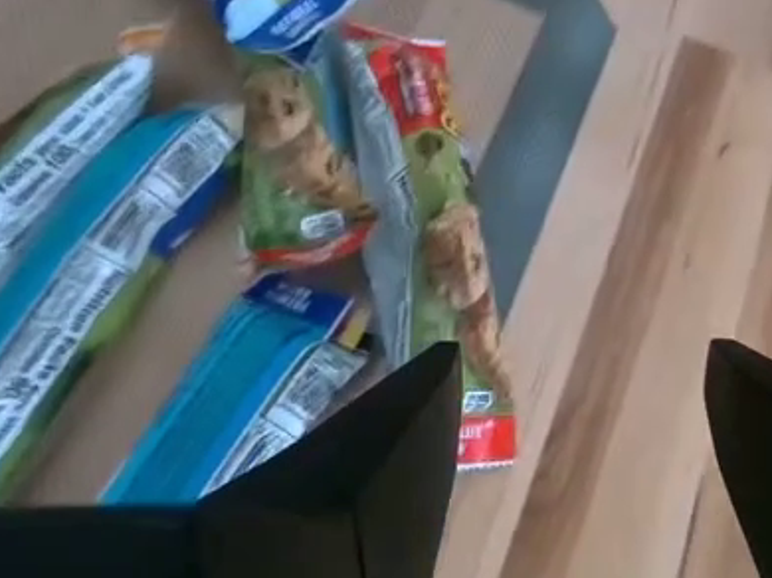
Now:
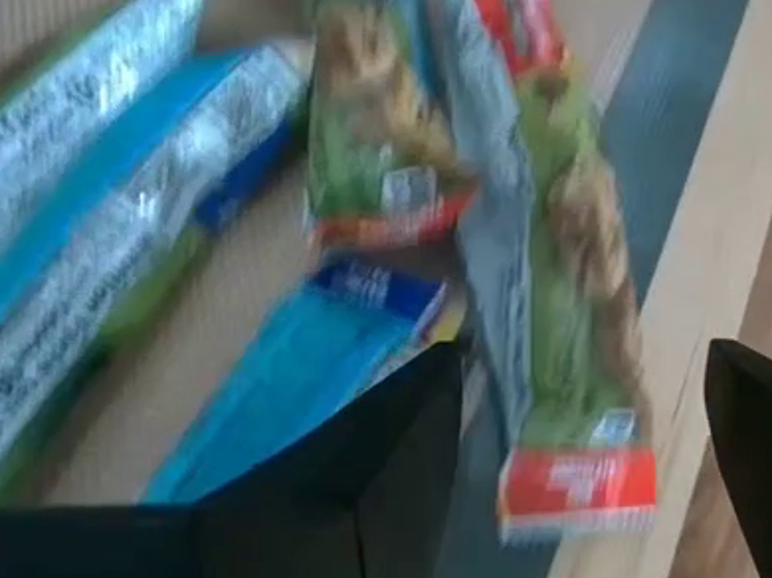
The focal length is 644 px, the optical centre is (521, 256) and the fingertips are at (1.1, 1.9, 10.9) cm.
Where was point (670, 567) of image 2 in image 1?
[524, 501]
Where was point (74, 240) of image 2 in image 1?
[59, 276]
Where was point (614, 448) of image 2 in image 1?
[478, 418]
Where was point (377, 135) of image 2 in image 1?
[295, 185]
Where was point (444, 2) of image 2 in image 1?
[351, 64]
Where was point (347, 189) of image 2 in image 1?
[274, 228]
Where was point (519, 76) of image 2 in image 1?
[406, 135]
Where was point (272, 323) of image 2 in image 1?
[219, 330]
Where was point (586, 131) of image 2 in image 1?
[455, 182]
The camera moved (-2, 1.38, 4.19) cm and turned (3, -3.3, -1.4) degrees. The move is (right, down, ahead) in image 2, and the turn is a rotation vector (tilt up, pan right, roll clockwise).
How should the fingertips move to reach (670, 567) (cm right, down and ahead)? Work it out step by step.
Same point in image 1: (524, 501)
Lens distortion: small
Corrected for the turn = (524, 501) rotated by (-3, 3.3, 1.4) degrees = (555, 541)
Parallax in x = 555 - 670 = -115 px
Pixels from centre = 555 - 521 = 34 px
Depth = (focal length * move right - pixels from centre * move ahead) / parallax = (644 * (-2) - 34 * 4.19) / (-115) = (-1288 - 142.46) / (-115) = -1430.46 / (-115) = 12.4 cm
Right of the camera = (x - centre x) * depth / focal length = (670 - 521) * 12.4 / 644 = 2.9 cm
Down from the camera = (y - centre y) * depth / focal length = (567 - 256) * 12.4 / 644 = 6.0 cm
Offset = (right, down, depth) - fingertips = (2.9, 6.0, 12.4) - (1.1, 1.9, 10.9) = (1.8, 4.1, 1.5) cm
Between the fingers? no
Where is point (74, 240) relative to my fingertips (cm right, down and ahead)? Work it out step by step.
Same point in image 1: (59, 276)
Lens distortion: small
Corrected for the turn = (59, 276) rotated by (-3, 3.3, 1.4) degrees = (111, 298)
Parallax in y = 298 - 240 = 58 px
Pixels from centre = 298 - 256 = 42 px
Depth = (focal length * move down - pixels from centre * move ahead) / parallax = (644 * 1.38 - 42 * 4.19) / 58 = (888.72 - 175.98) / 58 = 712.74 / 58 = 12.3 cm
Right of the camera ≈ -8.7 cm
Down from the camera ≈ -0.3 cm
Offset = (right, down, depth) - fingertips = (-8.7, -0.3, 12.3) - (1.1, 1.9, 10.9) = (-9.8, -2.2, 1.4) cm
Between the fingers? no
